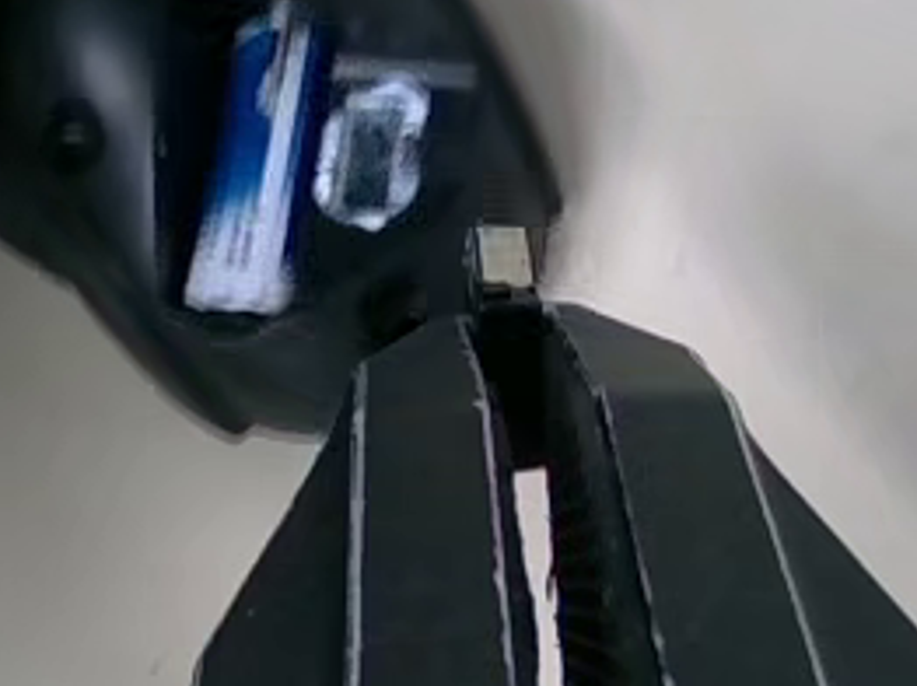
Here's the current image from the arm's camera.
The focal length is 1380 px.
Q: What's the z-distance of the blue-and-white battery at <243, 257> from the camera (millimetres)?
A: 163 millimetres
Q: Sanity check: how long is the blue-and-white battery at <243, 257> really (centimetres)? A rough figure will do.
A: 4 centimetres
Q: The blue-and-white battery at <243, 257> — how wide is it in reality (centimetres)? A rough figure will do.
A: 1 centimetre
